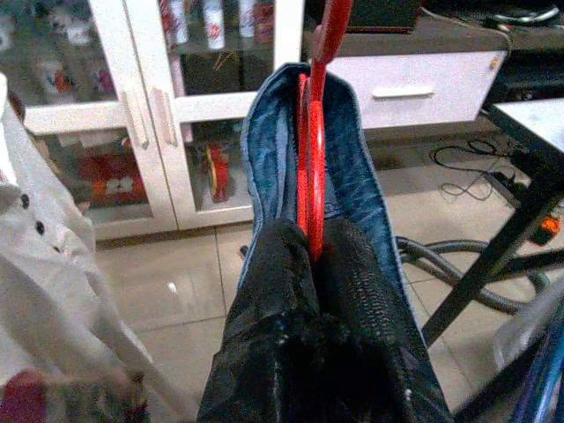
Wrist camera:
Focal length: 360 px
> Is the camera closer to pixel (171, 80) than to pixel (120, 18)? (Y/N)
N
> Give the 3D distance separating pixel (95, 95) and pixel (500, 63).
40.1 in
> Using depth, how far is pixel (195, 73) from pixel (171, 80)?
2.4 in
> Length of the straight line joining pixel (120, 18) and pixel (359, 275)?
31.6 in
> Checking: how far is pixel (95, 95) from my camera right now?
33.0 in
